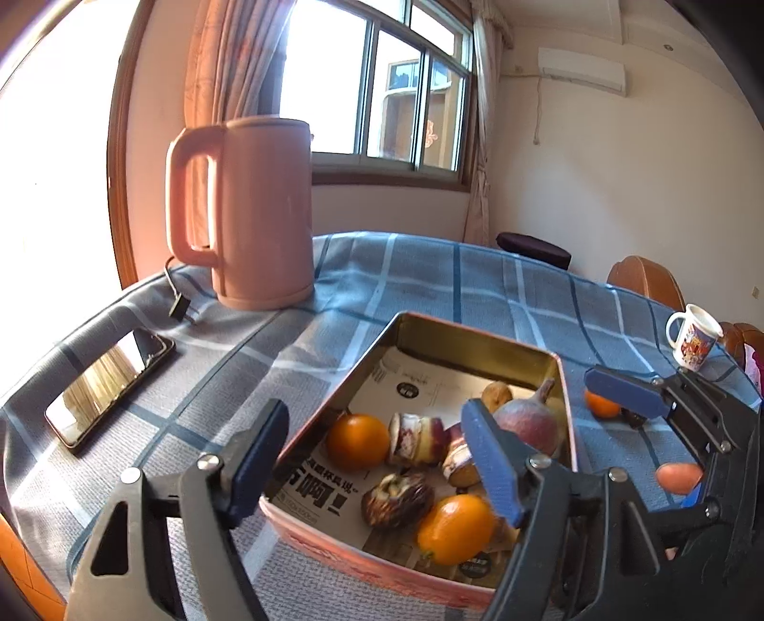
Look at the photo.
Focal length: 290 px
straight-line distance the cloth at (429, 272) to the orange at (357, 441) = 12.0 in
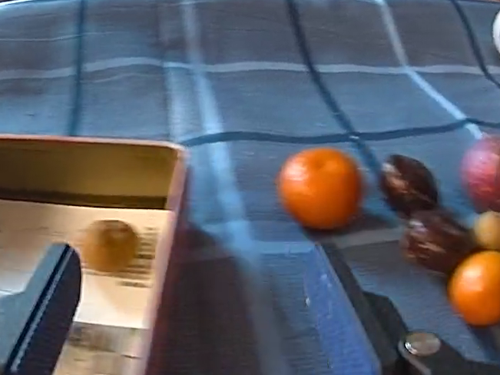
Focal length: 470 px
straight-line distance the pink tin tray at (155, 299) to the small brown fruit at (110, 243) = 2.9 in
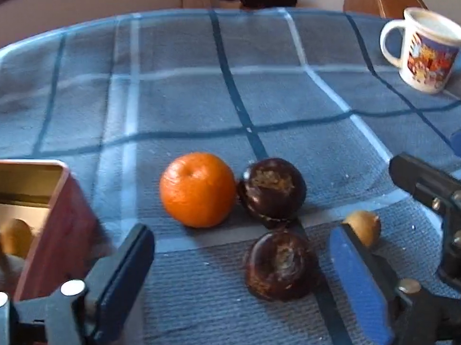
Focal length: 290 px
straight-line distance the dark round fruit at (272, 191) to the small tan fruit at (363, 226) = 2.3 in
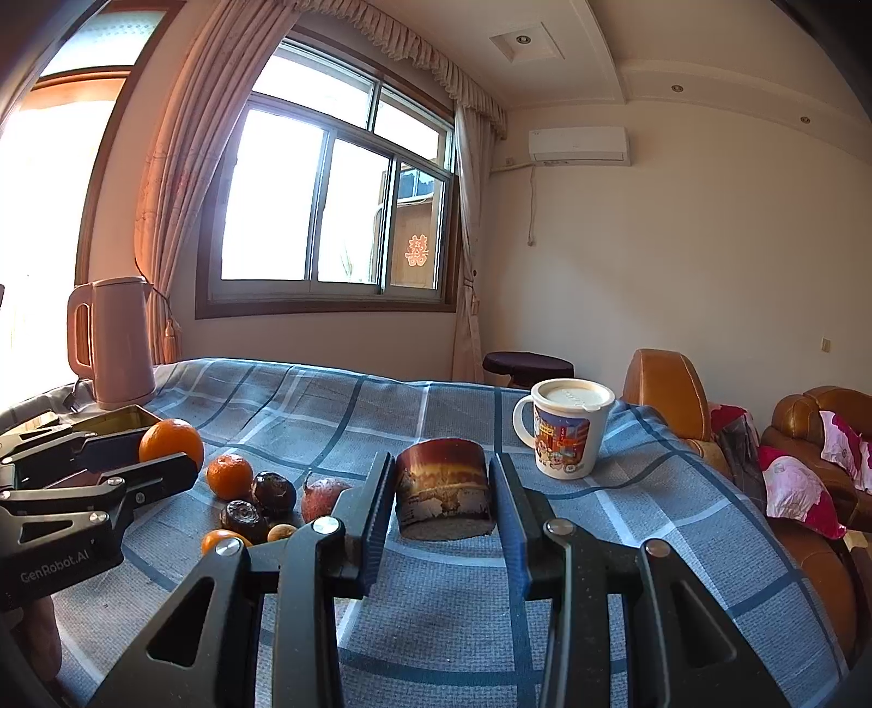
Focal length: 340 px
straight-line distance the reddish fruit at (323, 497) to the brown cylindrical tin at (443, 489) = 6.1 in
